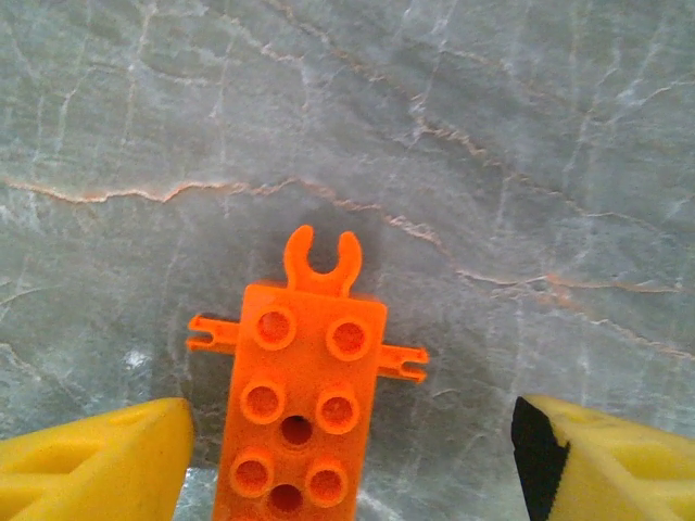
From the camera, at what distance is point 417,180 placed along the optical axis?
114 mm

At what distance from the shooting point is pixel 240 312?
0.112 metres

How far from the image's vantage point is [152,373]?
11.2cm

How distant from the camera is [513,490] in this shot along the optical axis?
11.7 centimetres

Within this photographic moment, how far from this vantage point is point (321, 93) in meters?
0.112

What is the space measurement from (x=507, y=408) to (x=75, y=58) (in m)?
0.147

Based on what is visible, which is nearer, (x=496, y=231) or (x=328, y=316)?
(x=328, y=316)

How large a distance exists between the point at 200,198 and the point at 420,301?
0.210ft

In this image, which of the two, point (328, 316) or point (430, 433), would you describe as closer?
point (328, 316)

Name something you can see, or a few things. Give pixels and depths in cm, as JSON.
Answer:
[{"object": "long orange studded brick", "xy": [300, 403], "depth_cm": 9.3}]

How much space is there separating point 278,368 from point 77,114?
83mm

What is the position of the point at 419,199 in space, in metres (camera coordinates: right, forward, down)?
(0.021, 0.114, -0.017)

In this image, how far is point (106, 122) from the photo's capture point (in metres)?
0.109

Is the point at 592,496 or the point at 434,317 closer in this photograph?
the point at 592,496

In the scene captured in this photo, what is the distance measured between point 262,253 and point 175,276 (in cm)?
2.3

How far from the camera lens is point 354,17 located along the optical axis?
112mm

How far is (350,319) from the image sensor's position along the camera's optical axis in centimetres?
9.1

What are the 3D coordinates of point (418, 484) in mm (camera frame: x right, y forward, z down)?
(21, 116, 61)
